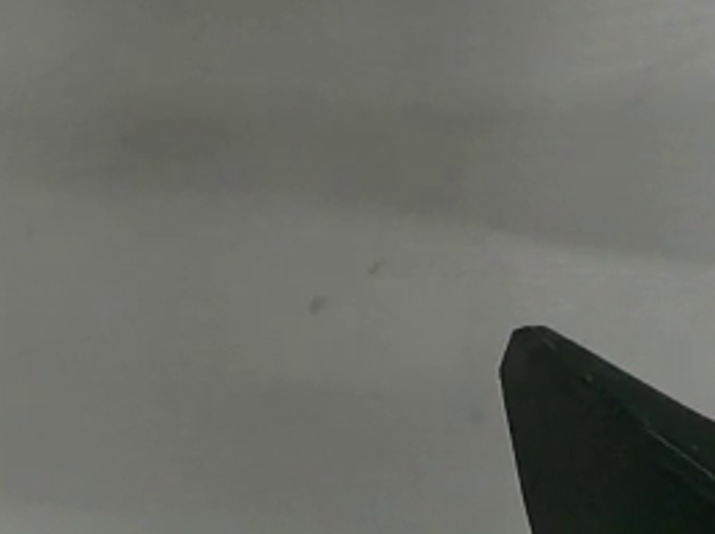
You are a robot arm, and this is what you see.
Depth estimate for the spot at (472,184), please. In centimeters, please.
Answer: about 17.0 centimeters
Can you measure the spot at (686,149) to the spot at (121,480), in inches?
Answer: about 4.7 inches
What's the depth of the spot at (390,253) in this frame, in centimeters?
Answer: about 17.7 centimeters
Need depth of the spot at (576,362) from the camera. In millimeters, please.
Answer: about 128 millimeters
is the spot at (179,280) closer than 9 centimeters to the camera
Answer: nope
